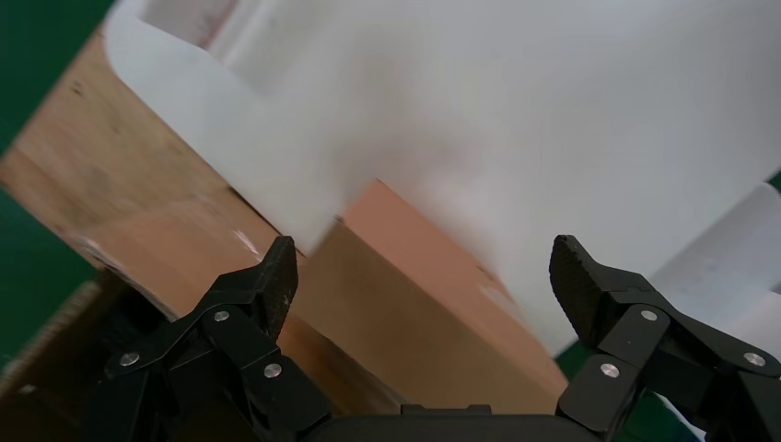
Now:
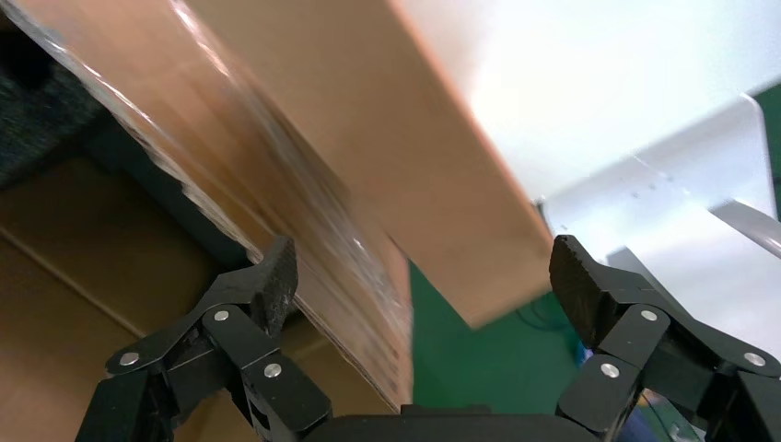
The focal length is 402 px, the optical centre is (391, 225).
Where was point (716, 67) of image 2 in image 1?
[691, 194]
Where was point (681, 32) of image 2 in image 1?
[647, 177]
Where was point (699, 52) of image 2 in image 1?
[669, 187]
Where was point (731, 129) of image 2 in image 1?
[749, 212]
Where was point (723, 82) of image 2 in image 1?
[703, 203]
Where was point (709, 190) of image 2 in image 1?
[760, 271]
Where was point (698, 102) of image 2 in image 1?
[690, 223]
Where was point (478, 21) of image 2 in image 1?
[476, 211]
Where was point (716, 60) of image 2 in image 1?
[687, 189]
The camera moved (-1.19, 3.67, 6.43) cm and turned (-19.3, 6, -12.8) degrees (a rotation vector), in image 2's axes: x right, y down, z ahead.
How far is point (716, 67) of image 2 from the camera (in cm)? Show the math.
In image 1: (691, 194)
Lens distortion: small
Without the rotation = (691, 194) rotated by (19.3, -6, 12.8) degrees = (658, 122)
Parallax in x = 658 - 716 = -58 px
Pixels from centre = 658 - 391 = 267 px
Depth = (focal length * move right - pixels from centre * move ahead) / parallax = (402 * (-1.19) - 267 * 6.43) / (-58) = (-478.38 - 1716.81) / (-58) = -2195.19 / (-58) = 37.8 cm
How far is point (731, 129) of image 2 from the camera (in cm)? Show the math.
In image 1: (749, 212)
Lens distortion: small
Without the rotation = (749, 212) rotated by (19.3, -6, 12.8) degrees = (699, 152)
Parallax in x = 699 - 731 = -32 px
Pixels from centre = 699 - 391 = 308 px
Depth = (focal length * move right - pixels from centre * move ahead) / parallax = (402 * (-1.19) - 308 * 6.43) / (-32) = (-478.38 - 1980.44) / (-32) = -2458.82 / (-32) = 76.8 cm
